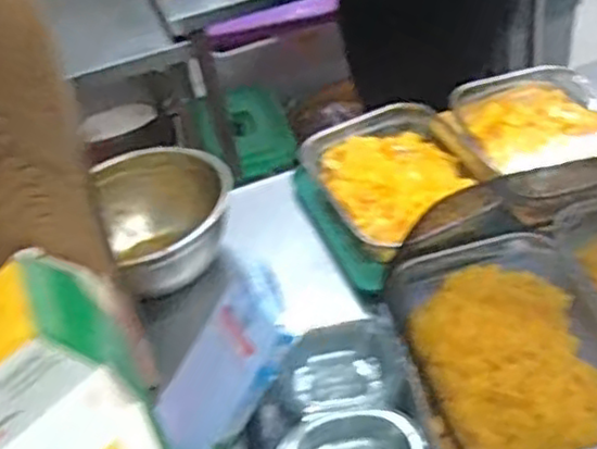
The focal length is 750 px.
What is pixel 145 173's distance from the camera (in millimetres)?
1029

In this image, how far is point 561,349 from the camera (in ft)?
2.537

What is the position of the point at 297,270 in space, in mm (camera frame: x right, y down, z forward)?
(1, 68, 1135)

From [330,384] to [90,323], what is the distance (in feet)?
1.095

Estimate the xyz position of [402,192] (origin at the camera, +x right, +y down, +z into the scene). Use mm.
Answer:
(139, -42, 991)

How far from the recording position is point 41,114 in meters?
0.639

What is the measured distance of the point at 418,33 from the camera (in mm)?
1327

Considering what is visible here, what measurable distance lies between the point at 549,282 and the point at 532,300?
3.5 centimetres

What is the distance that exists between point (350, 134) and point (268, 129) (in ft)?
3.137

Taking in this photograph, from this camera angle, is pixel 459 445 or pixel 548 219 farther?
pixel 548 219

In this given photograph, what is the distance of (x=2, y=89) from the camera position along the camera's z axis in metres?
0.738

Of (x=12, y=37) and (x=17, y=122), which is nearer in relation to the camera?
(x=17, y=122)

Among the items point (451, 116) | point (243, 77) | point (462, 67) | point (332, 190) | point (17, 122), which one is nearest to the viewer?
point (17, 122)

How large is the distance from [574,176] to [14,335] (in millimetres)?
695

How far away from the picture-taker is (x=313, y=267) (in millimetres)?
1138

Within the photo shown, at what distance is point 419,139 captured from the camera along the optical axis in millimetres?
1077

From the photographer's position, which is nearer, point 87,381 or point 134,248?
point 87,381

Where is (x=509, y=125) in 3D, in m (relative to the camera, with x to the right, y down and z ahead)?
(0.307, -0.144, 1.060)

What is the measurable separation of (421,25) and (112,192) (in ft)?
2.083

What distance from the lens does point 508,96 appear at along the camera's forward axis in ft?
3.679

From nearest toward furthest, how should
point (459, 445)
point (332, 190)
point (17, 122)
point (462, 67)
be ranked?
point (17, 122) < point (459, 445) < point (332, 190) < point (462, 67)

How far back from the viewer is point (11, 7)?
2.276ft

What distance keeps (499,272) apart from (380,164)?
0.263 metres
